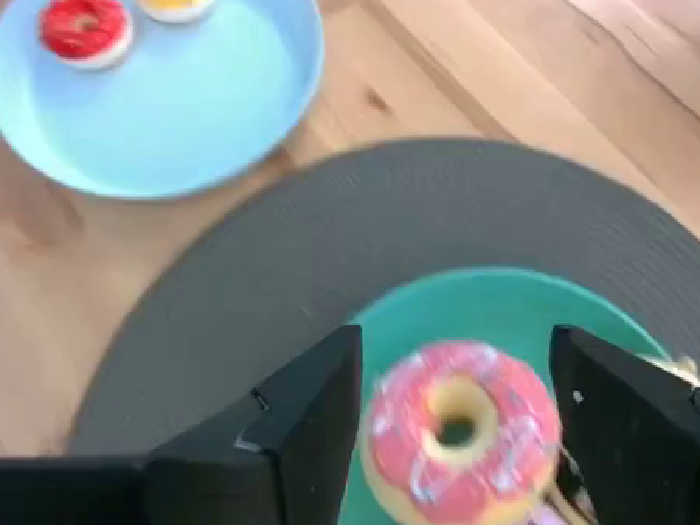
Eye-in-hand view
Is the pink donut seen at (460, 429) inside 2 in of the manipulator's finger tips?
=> Nope
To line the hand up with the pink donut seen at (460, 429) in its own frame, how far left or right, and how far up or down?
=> Right: 0.3 in and down: 3.4 in
